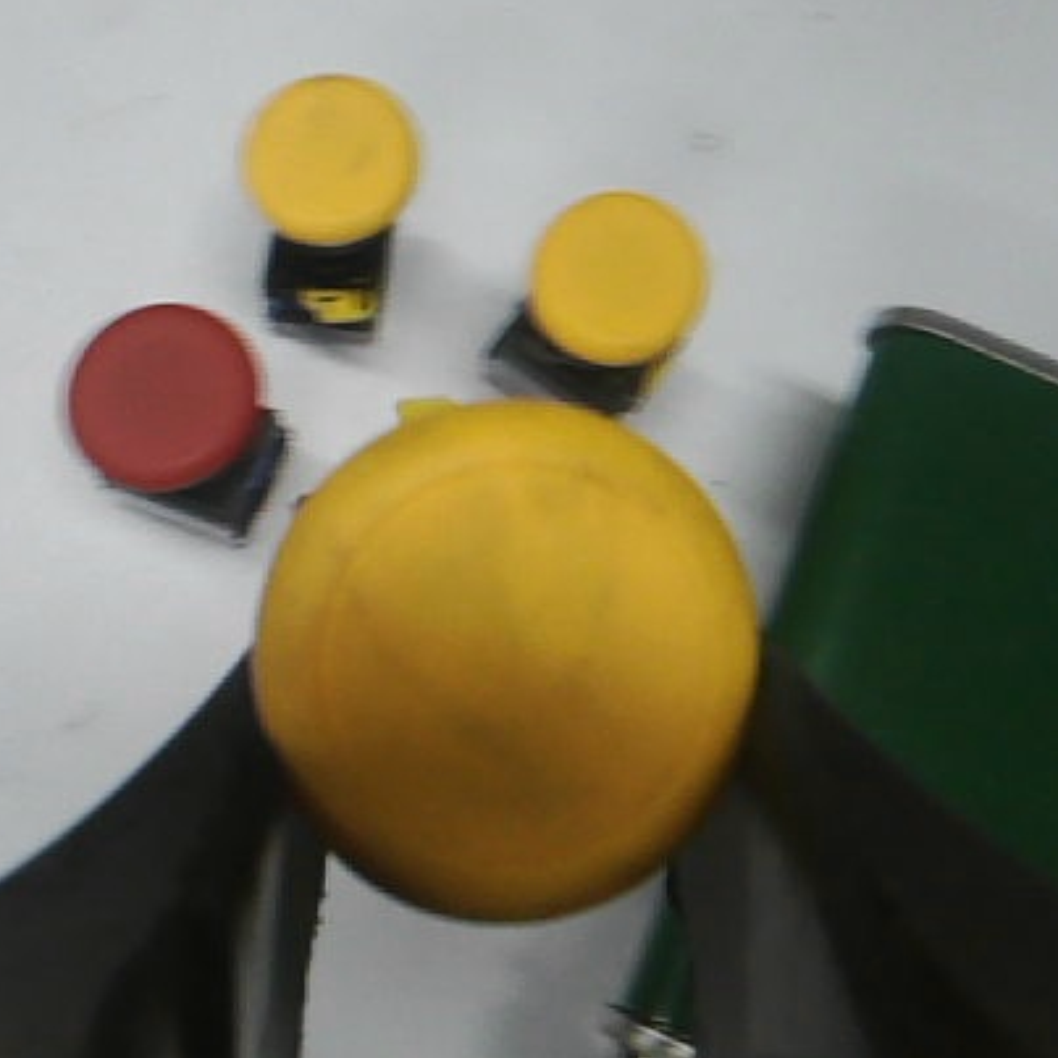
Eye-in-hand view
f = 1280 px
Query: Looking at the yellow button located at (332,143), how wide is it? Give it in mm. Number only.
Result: 35
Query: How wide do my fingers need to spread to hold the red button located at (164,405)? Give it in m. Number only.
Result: 0.036
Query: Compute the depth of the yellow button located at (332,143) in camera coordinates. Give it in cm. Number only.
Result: 27.0
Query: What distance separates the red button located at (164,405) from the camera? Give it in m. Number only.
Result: 0.251
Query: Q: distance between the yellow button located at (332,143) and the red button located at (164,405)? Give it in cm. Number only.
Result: 6.5
